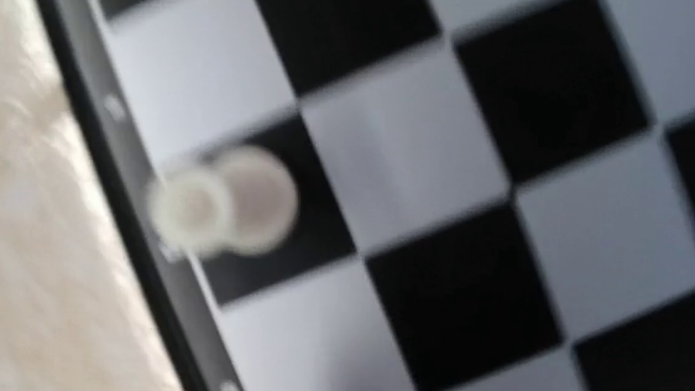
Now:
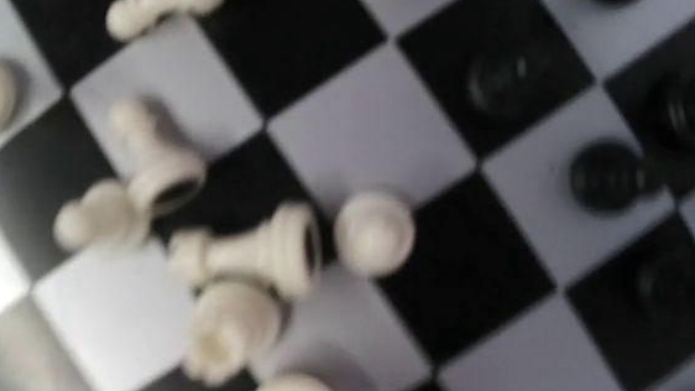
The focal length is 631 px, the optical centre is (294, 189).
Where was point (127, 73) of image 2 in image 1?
out of view
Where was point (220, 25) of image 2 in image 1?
out of view
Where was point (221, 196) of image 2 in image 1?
out of view
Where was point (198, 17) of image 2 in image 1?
out of view
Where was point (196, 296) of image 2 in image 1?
out of view
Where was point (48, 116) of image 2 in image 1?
out of view
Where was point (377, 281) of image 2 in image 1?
out of view
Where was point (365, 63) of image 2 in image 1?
out of view
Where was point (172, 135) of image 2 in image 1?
out of view
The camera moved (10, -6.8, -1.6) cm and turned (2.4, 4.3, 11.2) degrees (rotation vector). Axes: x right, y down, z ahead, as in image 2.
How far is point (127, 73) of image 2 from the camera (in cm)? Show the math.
In image 1: out of view, so can't triangulate
Depth by eye ≈ 13.3 cm
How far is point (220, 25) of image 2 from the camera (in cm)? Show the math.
In image 1: out of view, so can't triangulate
Depth by eye ≈ 13.1 cm
